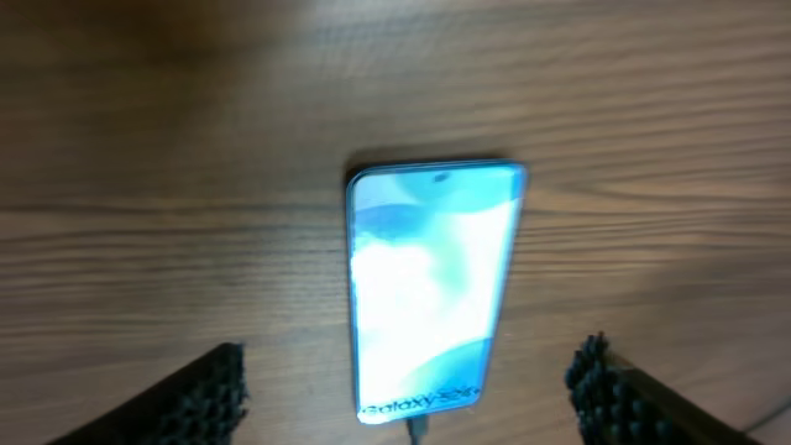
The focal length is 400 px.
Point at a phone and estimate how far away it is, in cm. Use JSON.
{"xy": [433, 211], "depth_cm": 17.1}
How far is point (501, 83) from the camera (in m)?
0.159
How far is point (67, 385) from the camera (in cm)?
18.0
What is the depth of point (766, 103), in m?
0.196
